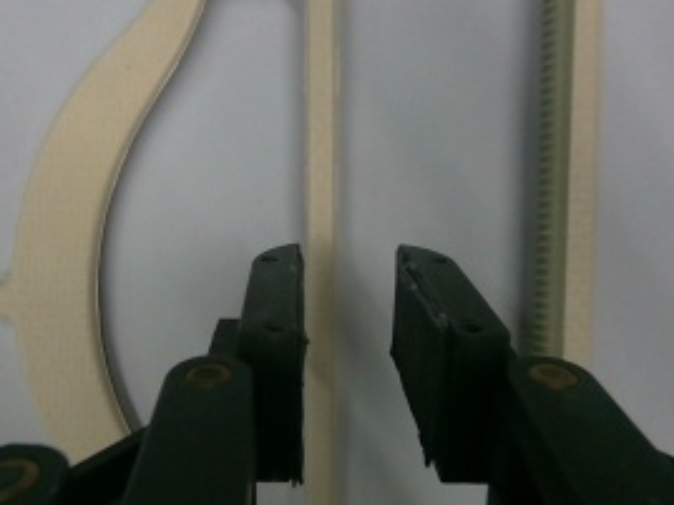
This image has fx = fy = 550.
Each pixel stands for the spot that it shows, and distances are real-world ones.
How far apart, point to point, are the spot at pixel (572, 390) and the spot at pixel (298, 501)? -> About 8.2 centimeters.
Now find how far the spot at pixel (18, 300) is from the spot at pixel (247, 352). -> About 7.6 centimeters.
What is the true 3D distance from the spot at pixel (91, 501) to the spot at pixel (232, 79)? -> About 9.0 centimeters.
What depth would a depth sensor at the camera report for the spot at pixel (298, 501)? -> About 12.6 centimeters.
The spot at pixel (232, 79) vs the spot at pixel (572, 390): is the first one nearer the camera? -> Nope.
